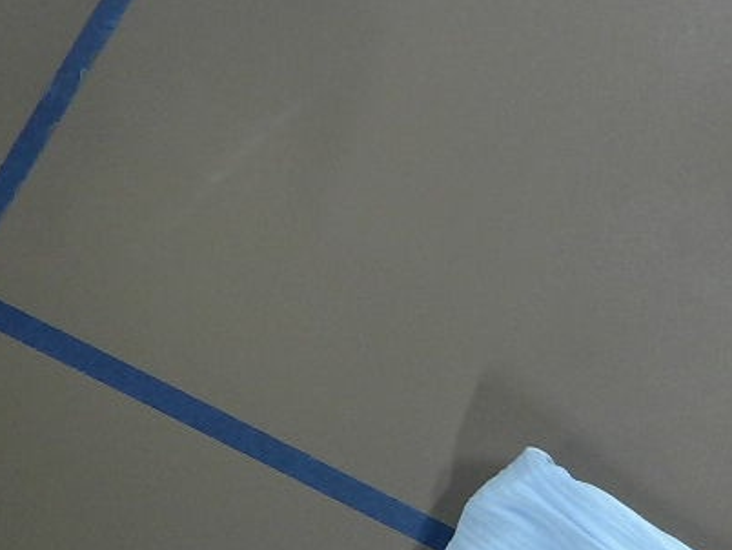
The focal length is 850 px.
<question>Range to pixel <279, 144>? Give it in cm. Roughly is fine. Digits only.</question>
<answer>32</answer>
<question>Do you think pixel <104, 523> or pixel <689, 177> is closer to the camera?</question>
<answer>pixel <104, 523></answer>
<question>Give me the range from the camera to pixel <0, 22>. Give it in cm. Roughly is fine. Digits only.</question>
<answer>31</answer>
